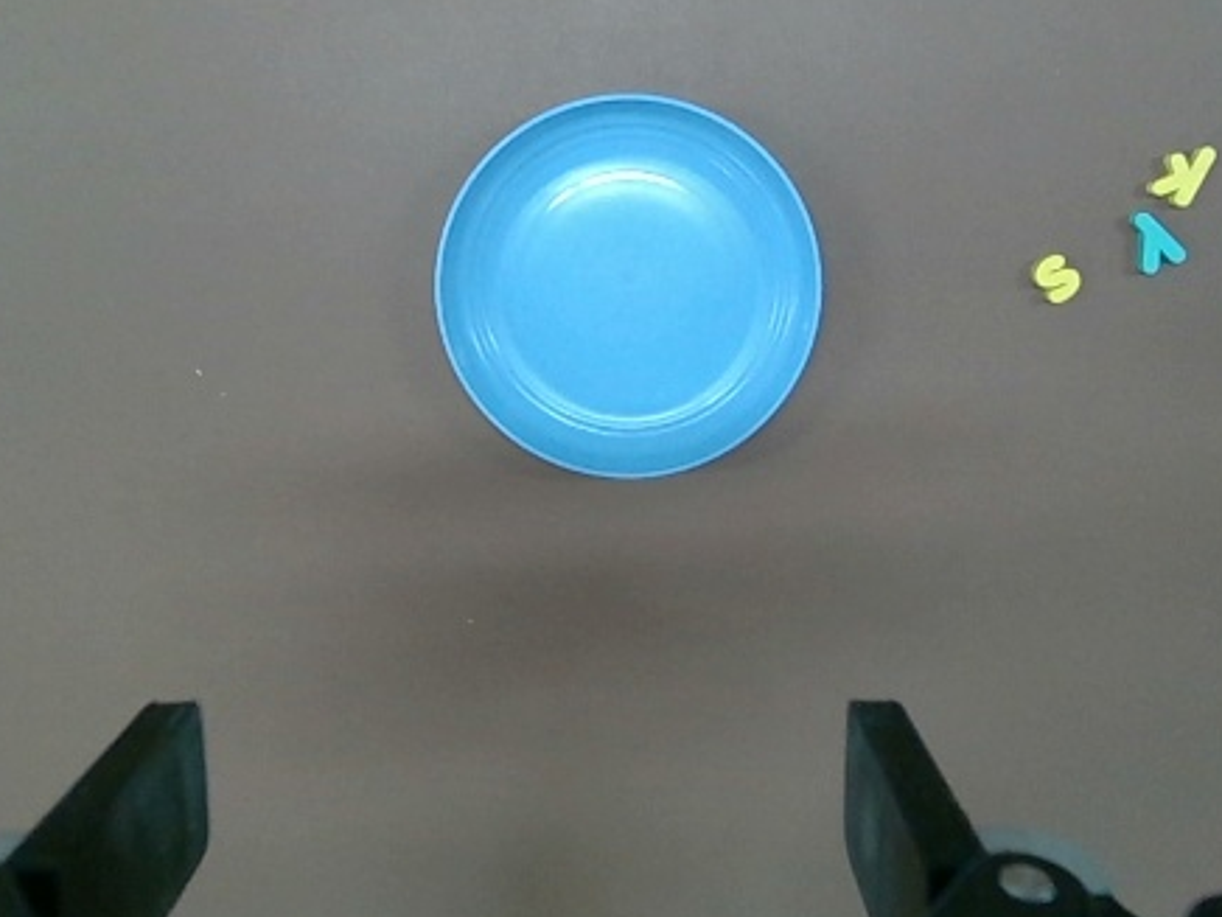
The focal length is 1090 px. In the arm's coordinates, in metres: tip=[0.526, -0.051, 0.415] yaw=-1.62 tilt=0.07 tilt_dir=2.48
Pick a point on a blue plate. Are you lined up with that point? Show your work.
Blue plate: pixel (626, 284)
Spot straight below the gripper: (608, 321)
Error right in the image ≈ 0.009 m
Error up in the image ≈ 0.019 m
Image right, in the arm's axes = (cos(yaw), sin(yaw)) = (cos(-1.62), sin(-1.62)) = (-0.049, -0.999)
Image up, in the arm's axes = (-sin(yaw), cos(yaw)) = (0.999, -0.049)
Move = error right · image right + error up · image up = 0.009 · (-0.049, -0.999) + 0.019 · (0.999, -0.049) = (0.019, -0.010) m
Target = tip + move = (0.526, -0.051) + (0.019, -0.010) = (0.545, -0.061) m
Length of the move = √(0.019² + (-0.010)²) = 0.021 m
Lined up (within 0.02 m)? 0.021 ≥ 0.02, so no
